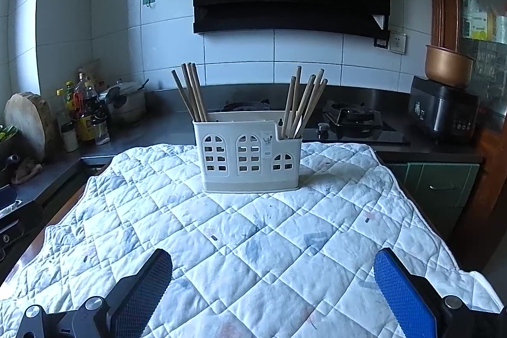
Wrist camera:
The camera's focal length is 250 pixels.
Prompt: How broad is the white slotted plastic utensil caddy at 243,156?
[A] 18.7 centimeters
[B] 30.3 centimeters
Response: A

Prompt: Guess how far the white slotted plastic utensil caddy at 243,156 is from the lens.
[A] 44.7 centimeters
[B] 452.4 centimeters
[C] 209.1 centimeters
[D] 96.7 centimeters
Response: A

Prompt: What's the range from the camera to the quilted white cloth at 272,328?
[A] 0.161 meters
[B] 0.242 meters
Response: B

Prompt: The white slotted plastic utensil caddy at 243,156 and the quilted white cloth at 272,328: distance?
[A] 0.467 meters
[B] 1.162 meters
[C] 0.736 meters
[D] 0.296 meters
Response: D

